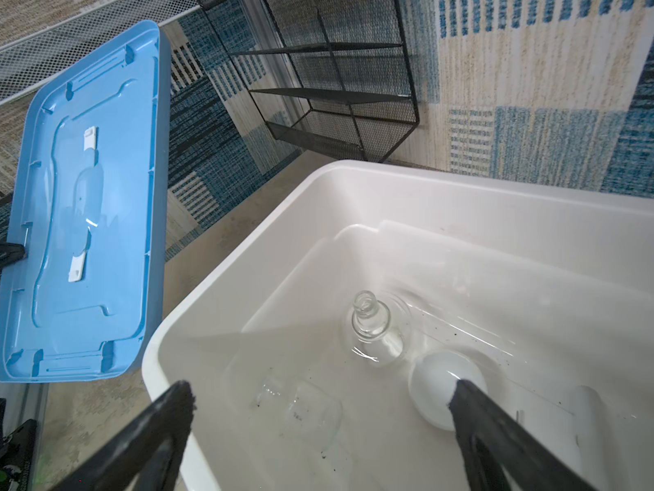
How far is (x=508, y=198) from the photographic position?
0.199m

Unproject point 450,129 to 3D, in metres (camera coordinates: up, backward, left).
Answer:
(0.175, -0.445, -0.198)

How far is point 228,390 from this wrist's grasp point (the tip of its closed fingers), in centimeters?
18.5

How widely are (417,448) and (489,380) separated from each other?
0.088 m

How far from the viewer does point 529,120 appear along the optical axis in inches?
13.98

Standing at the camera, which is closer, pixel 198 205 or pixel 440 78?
pixel 440 78

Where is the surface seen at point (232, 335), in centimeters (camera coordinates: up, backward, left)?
(-7.7, -25.2, 8.6)

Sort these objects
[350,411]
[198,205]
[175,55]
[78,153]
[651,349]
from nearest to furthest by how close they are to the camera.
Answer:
[651,349] → [350,411] → [78,153] → [175,55] → [198,205]

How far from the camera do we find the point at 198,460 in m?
0.139

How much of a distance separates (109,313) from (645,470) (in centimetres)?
43.9

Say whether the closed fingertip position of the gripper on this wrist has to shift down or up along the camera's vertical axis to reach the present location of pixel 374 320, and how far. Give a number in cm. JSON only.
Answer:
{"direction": "down", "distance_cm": 2.3}

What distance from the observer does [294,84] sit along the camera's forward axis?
0.643m

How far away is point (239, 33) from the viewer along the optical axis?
0.614 m

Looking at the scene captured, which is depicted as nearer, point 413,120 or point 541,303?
point 541,303

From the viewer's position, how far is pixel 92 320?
26.3cm

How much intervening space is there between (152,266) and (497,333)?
0.339 metres

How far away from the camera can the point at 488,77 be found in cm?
36.1

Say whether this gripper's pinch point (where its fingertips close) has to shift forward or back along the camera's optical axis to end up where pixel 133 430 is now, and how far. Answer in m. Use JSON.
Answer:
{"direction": "back", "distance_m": 0.025}

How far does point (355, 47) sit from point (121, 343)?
0.438 metres

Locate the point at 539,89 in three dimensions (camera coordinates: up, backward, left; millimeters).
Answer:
(172, -328, -251)

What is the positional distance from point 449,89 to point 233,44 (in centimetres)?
49.1

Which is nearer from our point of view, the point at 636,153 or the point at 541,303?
the point at 541,303

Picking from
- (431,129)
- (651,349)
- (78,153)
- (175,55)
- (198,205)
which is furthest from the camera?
(198,205)

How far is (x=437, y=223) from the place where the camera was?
258mm

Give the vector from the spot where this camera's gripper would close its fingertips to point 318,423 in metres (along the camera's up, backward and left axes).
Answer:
(-0.127, -0.199, 0.007)

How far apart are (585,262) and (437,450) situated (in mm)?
183

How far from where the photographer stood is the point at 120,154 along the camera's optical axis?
0.963 ft
